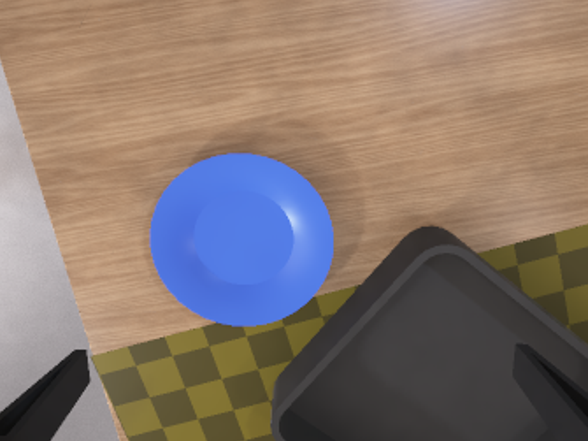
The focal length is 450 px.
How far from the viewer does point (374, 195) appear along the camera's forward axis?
375mm

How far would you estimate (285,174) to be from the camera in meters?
0.356

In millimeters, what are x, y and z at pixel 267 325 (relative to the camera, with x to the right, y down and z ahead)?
(-22, 93, 415)

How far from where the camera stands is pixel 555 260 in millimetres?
392

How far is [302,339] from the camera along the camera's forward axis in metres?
0.419

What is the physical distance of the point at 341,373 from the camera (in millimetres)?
426

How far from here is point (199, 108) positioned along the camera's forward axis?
35.4 cm

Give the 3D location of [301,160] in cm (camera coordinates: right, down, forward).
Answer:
(0.7, -5.0, 36.7)

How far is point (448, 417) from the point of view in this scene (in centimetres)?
44.0

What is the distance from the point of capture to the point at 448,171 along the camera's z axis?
14.48 inches

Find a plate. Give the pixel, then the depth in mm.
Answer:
(241, 239), 385 mm

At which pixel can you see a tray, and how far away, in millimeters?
(436, 396), 433 millimeters
